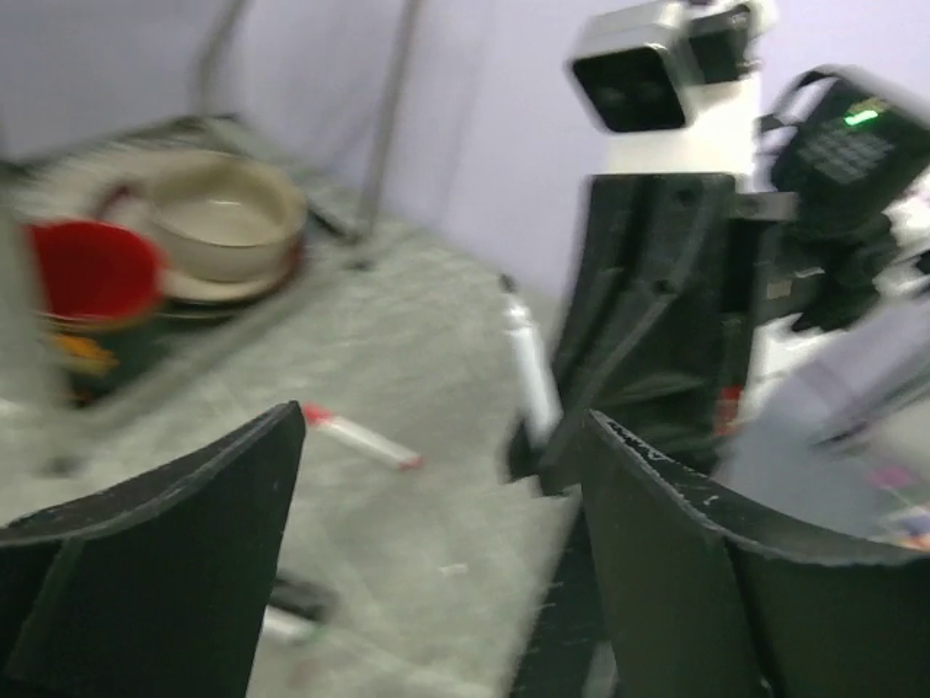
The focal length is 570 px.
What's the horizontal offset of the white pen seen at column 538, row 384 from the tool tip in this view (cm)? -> About 2.9 cm to the right, I think.
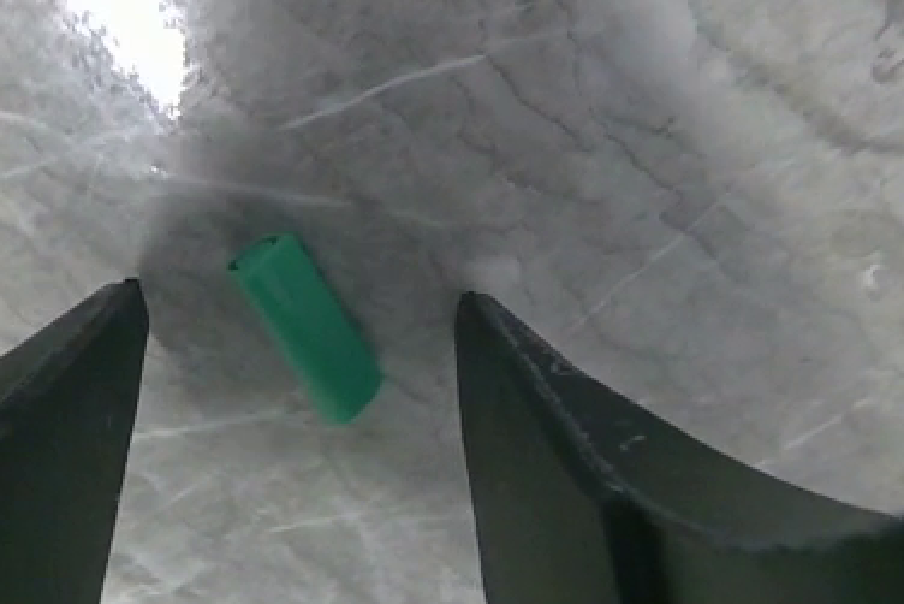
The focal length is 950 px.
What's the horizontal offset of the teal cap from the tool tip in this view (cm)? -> About 0.3 cm to the right, I think.
